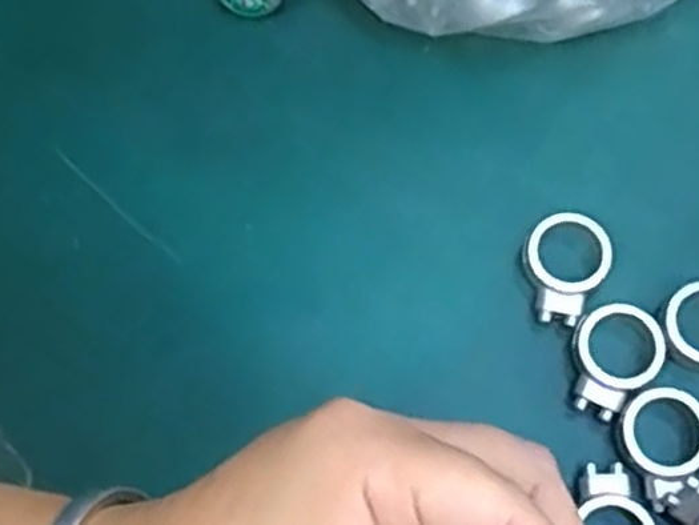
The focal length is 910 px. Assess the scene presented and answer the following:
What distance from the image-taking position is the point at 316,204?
0.978 ft

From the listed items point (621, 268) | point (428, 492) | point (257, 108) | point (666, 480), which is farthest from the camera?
point (257, 108)

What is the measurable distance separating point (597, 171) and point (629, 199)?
0.01 meters

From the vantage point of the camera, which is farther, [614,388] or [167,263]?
[167,263]

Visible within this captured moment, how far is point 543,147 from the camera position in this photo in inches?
11.58

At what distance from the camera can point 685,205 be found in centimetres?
28.6

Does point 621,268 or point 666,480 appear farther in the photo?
point 621,268

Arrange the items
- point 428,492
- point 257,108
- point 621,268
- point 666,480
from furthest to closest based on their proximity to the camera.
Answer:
point 257,108
point 621,268
point 666,480
point 428,492

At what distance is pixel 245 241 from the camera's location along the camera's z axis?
29.4cm

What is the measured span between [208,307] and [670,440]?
14.6cm

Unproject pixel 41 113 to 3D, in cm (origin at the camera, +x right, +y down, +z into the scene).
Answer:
(-10.3, -5.0, 30.9)

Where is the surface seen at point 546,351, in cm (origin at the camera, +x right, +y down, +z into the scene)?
(6.0, 2.7, 27.5)

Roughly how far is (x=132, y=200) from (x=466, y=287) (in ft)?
0.37

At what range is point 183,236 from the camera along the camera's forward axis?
295mm

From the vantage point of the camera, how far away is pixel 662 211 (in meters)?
0.29

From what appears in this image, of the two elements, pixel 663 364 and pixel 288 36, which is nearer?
pixel 663 364

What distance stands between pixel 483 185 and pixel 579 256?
4.0cm

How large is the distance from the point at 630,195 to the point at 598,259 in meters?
0.03

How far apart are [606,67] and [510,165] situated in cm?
4.8

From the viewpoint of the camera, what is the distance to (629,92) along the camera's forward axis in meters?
0.30

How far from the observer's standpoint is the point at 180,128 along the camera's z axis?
12.17 inches

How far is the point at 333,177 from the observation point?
30.0 centimetres

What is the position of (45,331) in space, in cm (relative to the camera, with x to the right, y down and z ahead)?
(-9.4, 2.1, 28.7)
